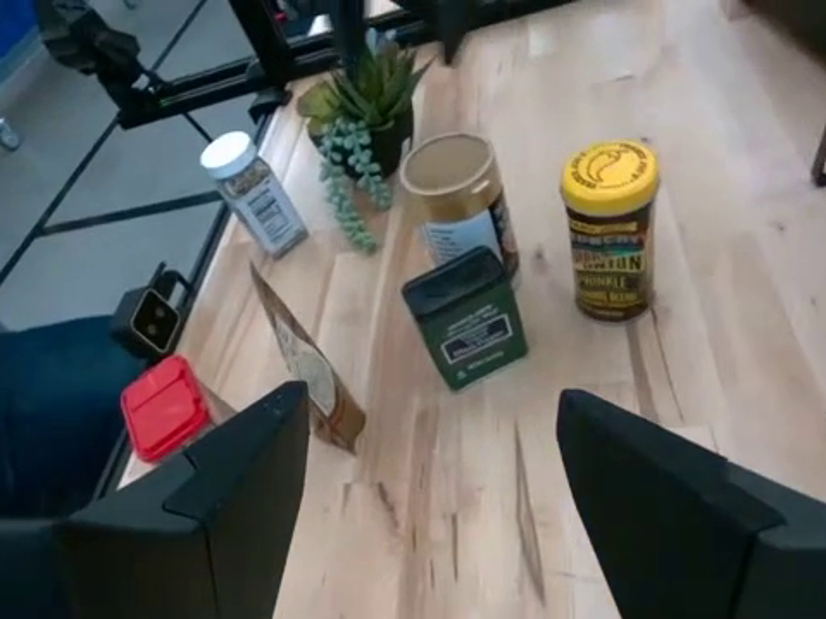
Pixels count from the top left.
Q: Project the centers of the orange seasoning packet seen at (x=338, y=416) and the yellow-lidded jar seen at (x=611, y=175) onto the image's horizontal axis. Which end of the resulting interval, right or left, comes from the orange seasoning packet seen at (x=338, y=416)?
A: left
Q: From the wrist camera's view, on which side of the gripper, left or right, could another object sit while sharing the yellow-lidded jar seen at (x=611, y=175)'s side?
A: right
